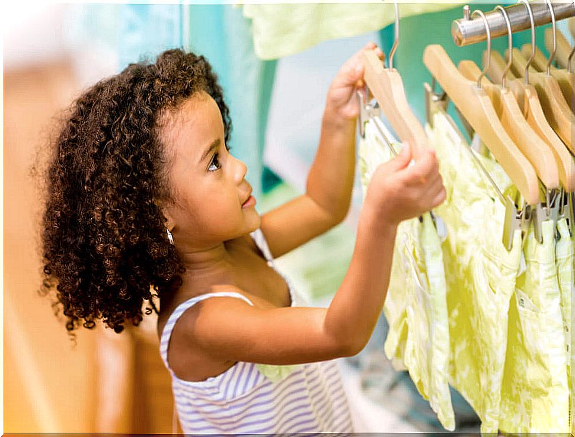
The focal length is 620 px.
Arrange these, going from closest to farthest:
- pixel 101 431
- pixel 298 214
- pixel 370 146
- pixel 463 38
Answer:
1. pixel 463 38
2. pixel 370 146
3. pixel 298 214
4. pixel 101 431

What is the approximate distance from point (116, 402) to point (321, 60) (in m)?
0.89

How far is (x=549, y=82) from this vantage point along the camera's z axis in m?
0.78

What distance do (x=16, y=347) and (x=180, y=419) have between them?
453mm

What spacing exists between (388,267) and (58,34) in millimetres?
750

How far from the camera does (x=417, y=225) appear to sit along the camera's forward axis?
0.79 meters

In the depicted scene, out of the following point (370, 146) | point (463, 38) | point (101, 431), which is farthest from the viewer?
point (101, 431)

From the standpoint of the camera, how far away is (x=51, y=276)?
1.01 m

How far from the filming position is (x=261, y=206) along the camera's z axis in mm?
1367

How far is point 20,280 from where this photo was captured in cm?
126

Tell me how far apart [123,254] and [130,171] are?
0.39 feet

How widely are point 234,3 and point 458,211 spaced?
1.82 ft

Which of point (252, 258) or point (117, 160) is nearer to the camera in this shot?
point (117, 160)

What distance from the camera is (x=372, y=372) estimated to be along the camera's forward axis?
1307 mm

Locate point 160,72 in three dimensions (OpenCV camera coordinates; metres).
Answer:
(-0.18, -0.20, 0.85)

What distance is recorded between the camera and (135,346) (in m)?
1.39

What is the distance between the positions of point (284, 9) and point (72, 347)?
0.84 metres

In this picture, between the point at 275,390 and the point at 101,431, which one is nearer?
the point at 275,390

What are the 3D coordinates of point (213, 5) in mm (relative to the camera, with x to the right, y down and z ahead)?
(-132, -382, 1101)

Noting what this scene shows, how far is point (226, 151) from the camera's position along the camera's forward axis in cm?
89

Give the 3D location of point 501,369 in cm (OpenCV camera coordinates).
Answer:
(27, 19, 78)

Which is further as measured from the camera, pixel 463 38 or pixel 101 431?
pixel 101 431

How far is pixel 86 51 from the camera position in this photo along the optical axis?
3.63ft
